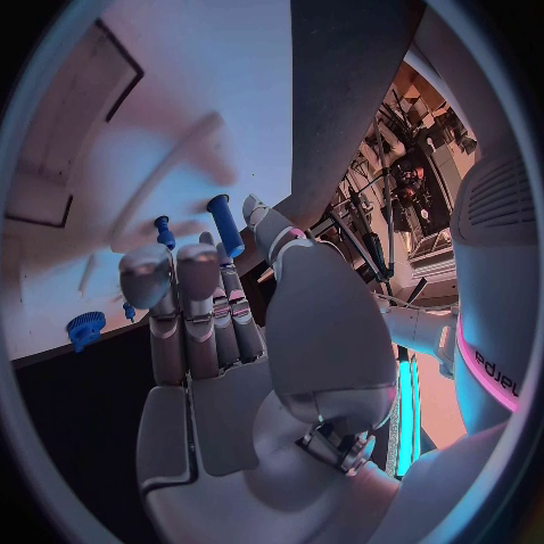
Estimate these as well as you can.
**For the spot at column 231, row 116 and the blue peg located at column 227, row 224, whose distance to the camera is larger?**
The blue peg located at column 227, row 224.

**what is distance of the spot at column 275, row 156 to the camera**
Roughly 13.1 centimeters.

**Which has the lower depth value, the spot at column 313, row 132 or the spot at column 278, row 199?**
The spot at column 313, row 132.

